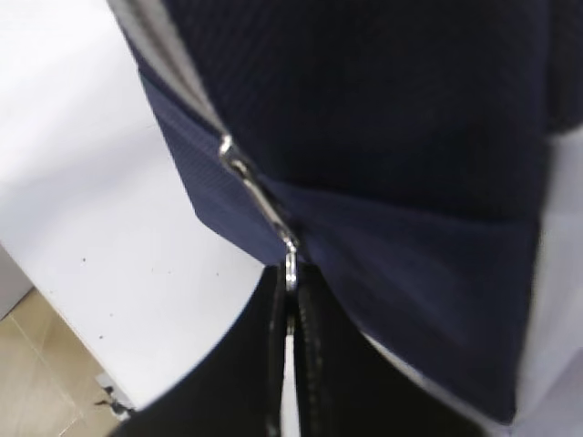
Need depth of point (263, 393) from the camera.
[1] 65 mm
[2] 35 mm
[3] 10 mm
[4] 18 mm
[1] 65 mm
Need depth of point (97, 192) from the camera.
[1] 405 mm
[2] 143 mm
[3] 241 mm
[3] 241 mm
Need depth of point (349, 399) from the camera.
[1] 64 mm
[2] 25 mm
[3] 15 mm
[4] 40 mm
[1] 64 mm
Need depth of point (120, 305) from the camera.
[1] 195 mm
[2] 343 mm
[1] 195 mm
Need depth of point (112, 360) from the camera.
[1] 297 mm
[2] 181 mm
[2] 181 mm
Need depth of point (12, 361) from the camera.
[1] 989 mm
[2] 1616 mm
[1] 989 mm
